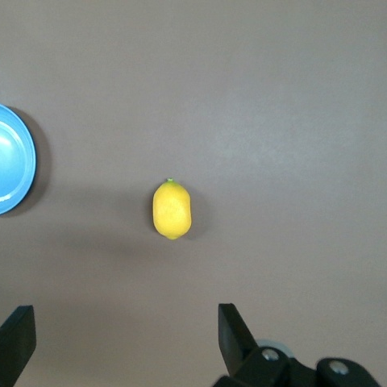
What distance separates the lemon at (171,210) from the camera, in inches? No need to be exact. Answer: 18 inches from the camera.
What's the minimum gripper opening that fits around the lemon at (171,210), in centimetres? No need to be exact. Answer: 6 centimetres
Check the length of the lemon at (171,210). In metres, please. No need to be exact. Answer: I make the lemon at (171,210) about 0.09 metres.
